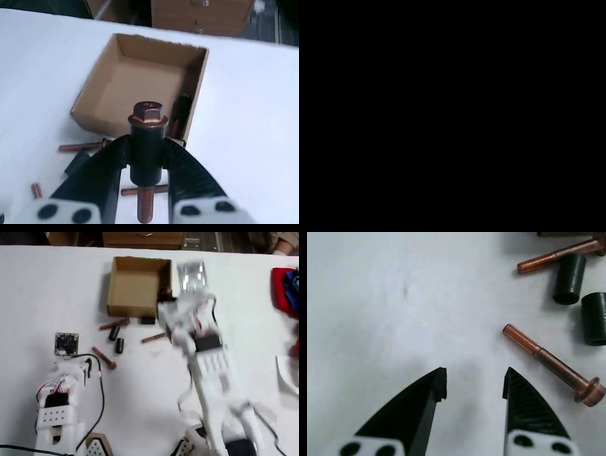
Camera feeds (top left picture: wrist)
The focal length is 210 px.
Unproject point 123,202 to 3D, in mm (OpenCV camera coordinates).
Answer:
(-37, 112, 260)

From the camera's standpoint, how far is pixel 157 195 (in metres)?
0.26

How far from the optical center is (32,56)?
0.40 m

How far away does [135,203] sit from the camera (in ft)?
0.85

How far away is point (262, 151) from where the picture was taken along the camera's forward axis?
27.8 centimetres

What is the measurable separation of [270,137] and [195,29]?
102.2 cm

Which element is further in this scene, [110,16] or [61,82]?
[110,16]

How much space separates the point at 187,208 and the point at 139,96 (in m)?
0.27

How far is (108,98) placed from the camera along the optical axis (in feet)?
1.10

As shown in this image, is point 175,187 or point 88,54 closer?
point 175,187

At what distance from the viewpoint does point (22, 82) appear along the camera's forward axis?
0.37 meters

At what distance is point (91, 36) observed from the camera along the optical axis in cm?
41.5

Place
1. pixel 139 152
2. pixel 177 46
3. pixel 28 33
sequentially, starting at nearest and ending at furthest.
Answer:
pixel 139 152, pixel 177 46, pixel 28 33

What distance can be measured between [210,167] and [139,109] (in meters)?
0.19

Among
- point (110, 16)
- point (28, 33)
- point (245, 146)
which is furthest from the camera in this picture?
point (110, 16)

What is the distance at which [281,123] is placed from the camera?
295 mm

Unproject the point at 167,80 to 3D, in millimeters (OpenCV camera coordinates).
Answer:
(22, -52, 345)

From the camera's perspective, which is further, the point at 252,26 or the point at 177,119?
the point at 252,26

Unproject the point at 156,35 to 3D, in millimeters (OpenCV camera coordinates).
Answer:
(5, -146, 403)

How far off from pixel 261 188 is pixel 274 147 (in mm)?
58

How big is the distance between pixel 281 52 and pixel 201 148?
22.6cm

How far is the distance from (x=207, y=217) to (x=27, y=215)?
0.197 feet

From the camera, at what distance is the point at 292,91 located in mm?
319
